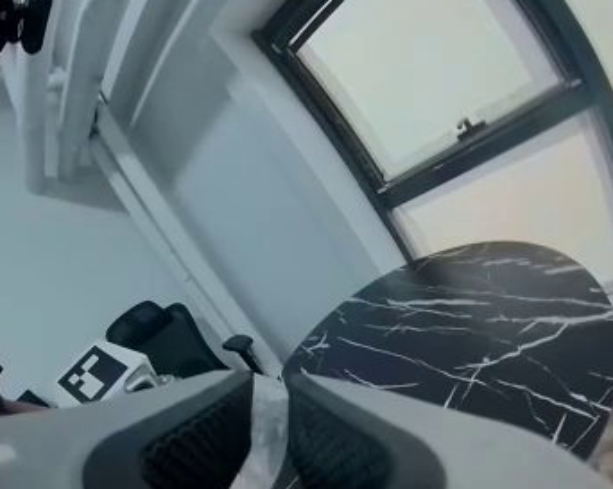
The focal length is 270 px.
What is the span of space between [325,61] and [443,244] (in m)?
0.918

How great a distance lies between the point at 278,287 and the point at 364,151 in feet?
2.301

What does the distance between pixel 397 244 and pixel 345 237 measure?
0.329 meters

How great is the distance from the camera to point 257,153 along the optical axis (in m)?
0.937

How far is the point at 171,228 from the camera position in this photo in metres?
1.097

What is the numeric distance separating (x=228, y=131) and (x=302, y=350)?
2.707 ft

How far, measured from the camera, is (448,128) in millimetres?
930

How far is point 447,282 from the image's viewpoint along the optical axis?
0.685 meters

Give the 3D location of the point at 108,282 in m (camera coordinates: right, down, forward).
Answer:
(-1.054, 0.210, 1.221)

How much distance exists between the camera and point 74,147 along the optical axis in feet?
3.312

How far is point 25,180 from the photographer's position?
0.935m

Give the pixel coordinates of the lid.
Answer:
(266, 427)

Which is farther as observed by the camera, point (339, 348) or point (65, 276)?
point (65, 276)

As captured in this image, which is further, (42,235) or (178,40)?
(42,235)

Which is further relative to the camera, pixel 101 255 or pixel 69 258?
pixel 101 255

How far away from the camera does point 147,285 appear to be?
1.369 meters

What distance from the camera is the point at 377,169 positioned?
1.092 meters

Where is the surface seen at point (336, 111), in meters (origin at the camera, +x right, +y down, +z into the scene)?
(0.127, -0.533, 1.027)
